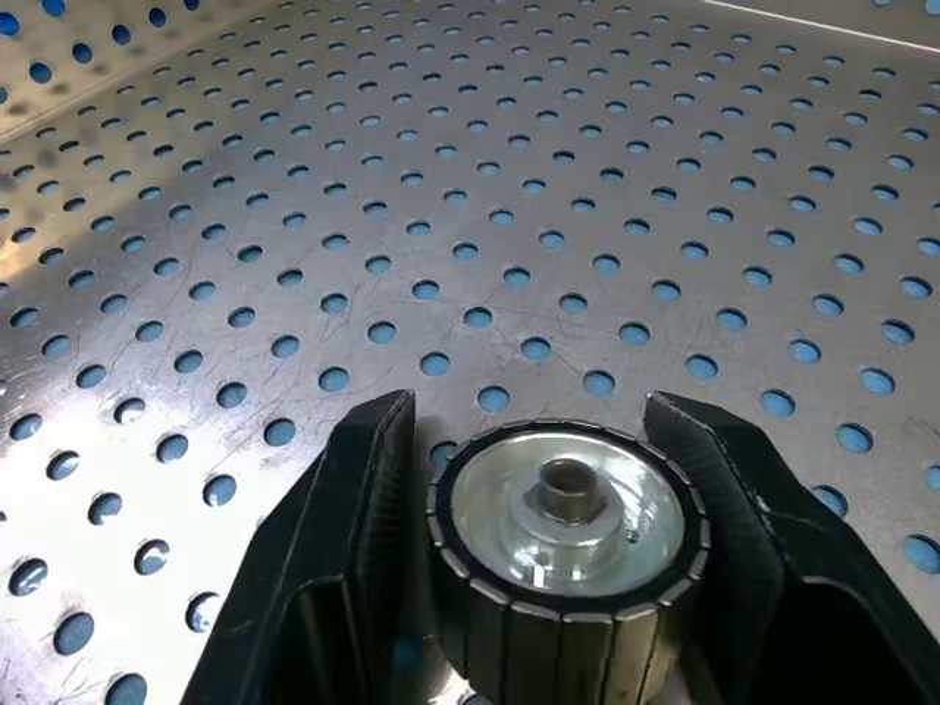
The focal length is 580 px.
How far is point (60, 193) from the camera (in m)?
0.17
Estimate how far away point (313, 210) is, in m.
0.15
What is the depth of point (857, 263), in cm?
13.1
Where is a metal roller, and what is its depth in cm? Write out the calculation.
Pixel: (569, 532)
Edge pixels: (432, 562), (705, 562)
Size in pixels = 705 - 432 = 273 px
Real size ≈ 3.3 cm
Distance from the camera = focal length · real size / size in pixels = 580 · 3.3 / 273 = 7.0 cm
